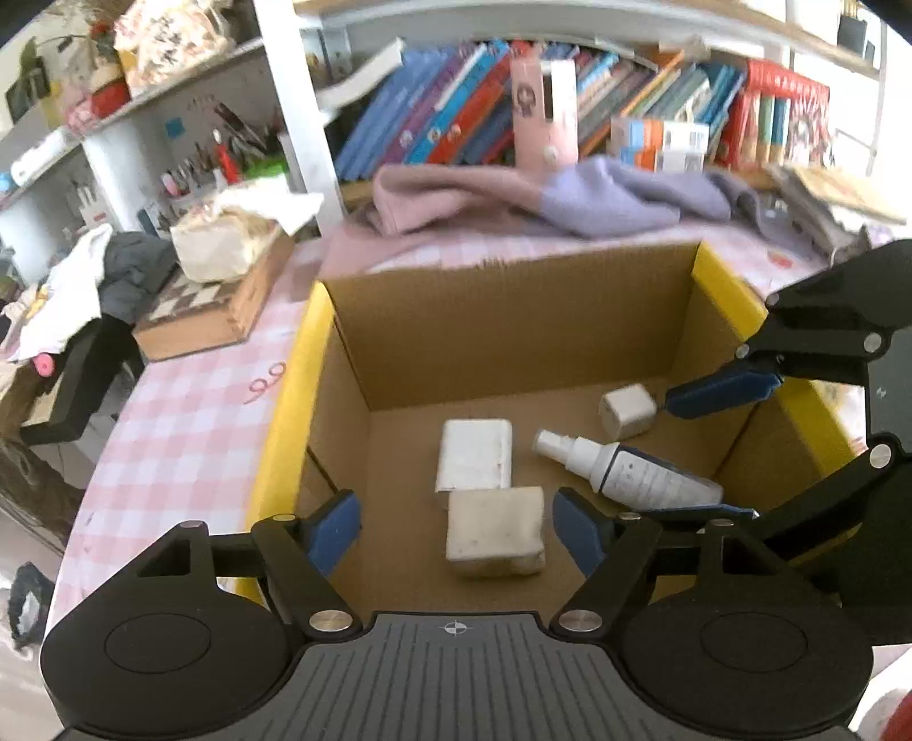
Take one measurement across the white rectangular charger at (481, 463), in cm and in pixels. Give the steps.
Physical size ≈ 4.2 cm
Edge pixels: (438, 463), (511, 463)
Size in pixels = 511 - 438 = 73 px
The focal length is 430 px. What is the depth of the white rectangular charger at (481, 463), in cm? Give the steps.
Depth = focal length × physical size / size in pixels = 430 × 4.2 / 73 = 24.7 cm
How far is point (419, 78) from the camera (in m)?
0.457
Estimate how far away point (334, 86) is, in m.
0.417
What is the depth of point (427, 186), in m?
0.442
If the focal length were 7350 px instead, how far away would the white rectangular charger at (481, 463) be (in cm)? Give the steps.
Depth = focal length × physical size / size in pixels = 7350 × 4.2 / 73 = 422.9 cm
